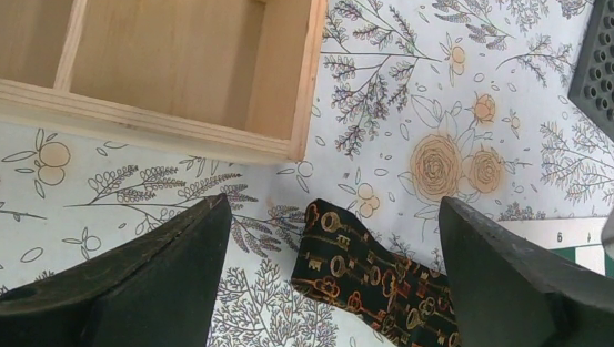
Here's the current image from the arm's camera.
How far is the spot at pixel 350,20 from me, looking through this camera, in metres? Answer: 0.247 m.
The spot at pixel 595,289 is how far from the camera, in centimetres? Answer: 7.5 cm.
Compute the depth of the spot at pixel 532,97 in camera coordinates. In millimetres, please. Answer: 313 mm.
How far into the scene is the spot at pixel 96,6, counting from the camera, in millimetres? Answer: 189 mm.
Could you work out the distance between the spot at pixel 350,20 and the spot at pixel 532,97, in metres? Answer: 0.150 m.
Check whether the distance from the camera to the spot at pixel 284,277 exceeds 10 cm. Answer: Yes.
